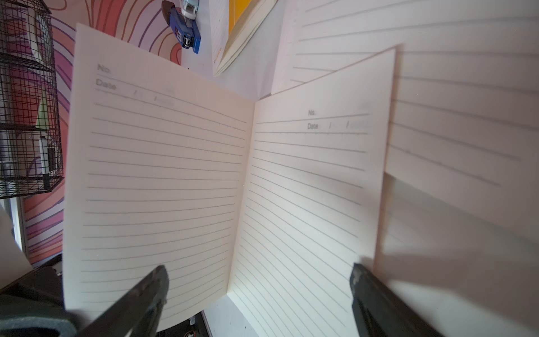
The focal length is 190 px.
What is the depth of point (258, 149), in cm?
19.2
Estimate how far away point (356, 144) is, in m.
0.106
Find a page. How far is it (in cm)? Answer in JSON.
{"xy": [160, 129], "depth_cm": 13.8}
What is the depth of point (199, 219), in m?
0.175
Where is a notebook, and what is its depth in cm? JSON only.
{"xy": [216, 185], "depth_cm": 18.2}
